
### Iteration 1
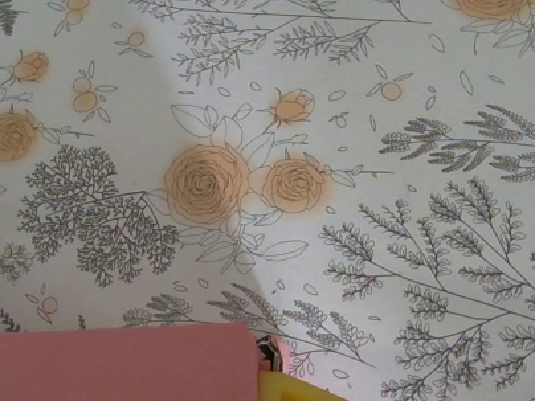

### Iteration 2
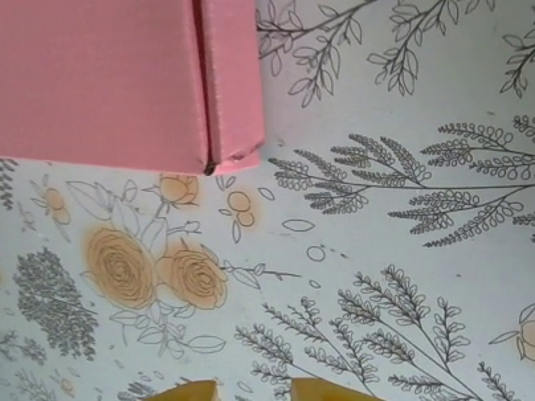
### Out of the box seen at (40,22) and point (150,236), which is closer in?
The box seen at (40,22)

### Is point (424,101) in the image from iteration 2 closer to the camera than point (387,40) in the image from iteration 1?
Yes

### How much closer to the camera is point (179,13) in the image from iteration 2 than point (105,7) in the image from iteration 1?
14.3 cm

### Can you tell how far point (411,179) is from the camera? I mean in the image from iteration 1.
Approx. 23.7 cm

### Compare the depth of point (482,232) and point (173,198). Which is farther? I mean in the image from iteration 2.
Point (173,198)

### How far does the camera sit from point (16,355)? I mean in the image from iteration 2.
Approx. 29.5 cm

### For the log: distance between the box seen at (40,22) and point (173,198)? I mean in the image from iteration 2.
Approx. 7.5 cm

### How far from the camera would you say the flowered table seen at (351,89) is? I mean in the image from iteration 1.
Approx. 25.1 cm

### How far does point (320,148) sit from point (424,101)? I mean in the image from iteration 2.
Approx. 3.4 cm

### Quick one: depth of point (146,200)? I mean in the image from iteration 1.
Approx. 24.4 cm

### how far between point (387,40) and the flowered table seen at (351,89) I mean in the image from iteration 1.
Approx. 3.2 cm

